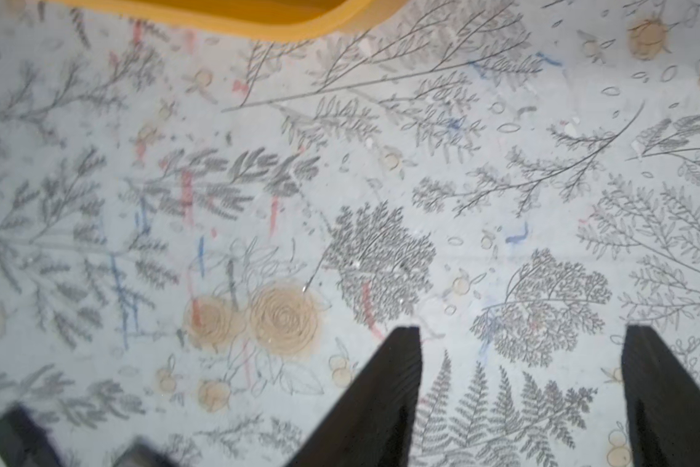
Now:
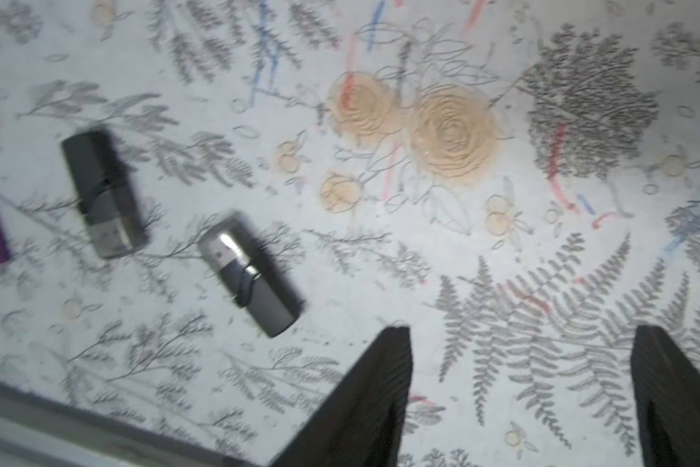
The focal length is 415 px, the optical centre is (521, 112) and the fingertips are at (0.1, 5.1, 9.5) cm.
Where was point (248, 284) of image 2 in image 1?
out of view
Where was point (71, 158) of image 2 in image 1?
out of view
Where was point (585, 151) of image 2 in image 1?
[390, 297]
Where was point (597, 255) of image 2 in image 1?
[428, 376]
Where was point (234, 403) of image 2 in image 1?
out of view
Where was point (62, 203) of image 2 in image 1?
out of view
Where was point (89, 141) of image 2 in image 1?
[7, 422]
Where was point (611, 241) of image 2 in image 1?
[434, 361]
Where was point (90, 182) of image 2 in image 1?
[14, 455]
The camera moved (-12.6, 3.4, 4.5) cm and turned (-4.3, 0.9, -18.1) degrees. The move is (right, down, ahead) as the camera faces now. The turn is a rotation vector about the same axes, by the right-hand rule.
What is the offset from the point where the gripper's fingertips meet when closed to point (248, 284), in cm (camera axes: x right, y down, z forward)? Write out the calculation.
Match in image 1: out of view, so can't triangulate
Depth by eye ≈ 18.7 cm
Right of the camera ≈ -12.3 cm
Down from the camera ≈ 7.3 cm
From the fingertips = (right, down, depth) - fingertips = (-12.3, 7.3, 18.7) - (0.1, 5.1, 9.5) = (-12.4, 2.2, 9.2) cm
Between the fingers? no
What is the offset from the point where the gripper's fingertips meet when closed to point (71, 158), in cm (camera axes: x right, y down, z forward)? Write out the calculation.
Match in image 1: out of view, so can't triangulate
Depth by eye ≈ 18.4 cm
Right of the camera = (x - centre x) * depth / focal length = (71 - 521) * 18.4 / 415 = -20.0 cm
Down from the camera = (y - centre y) * depth / focal length = (158 - 112) * 18.4 / 415 = 2.0 cm
From the fingertips = (right, down, depth) - fingertips = (-20.0, 2.0, 18.4) - (0.1, 5.1, 9.5) = (-20.1, -3.1, 8.9) cm
Between the fingers? no
